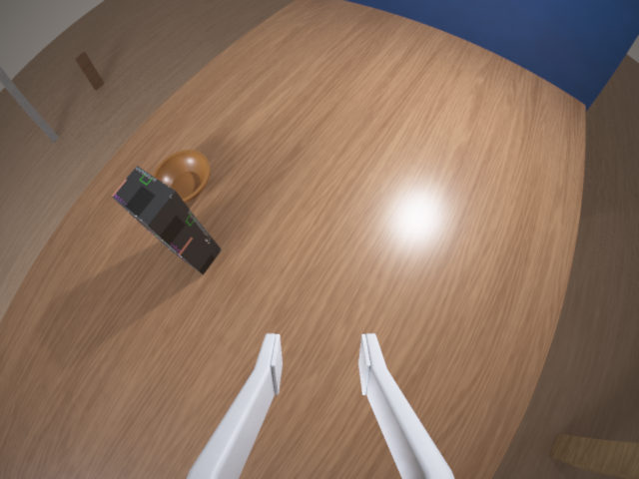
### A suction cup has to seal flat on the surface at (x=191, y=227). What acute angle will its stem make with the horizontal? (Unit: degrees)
0°.

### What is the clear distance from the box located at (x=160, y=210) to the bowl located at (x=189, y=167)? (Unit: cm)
2 centimetres.

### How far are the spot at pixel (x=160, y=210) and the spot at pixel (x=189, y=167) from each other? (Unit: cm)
21 centimetres.

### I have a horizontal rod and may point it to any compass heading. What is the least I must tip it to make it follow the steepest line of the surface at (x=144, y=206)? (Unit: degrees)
0°.

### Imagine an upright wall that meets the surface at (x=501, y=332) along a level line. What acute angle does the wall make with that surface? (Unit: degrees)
90°.

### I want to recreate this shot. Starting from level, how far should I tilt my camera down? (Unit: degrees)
67°.

